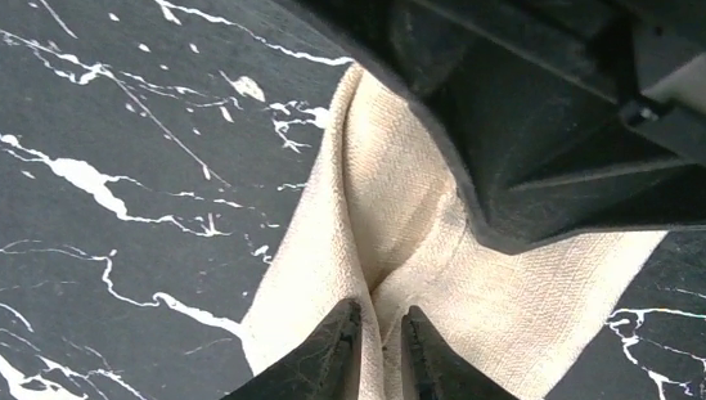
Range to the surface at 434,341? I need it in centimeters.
10.8cm
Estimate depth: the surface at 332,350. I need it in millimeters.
104mm
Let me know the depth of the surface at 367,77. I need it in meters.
0.137m
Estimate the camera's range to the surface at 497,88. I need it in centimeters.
8.8cm
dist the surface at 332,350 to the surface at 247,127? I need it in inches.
3.2in
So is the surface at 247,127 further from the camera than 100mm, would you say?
yep
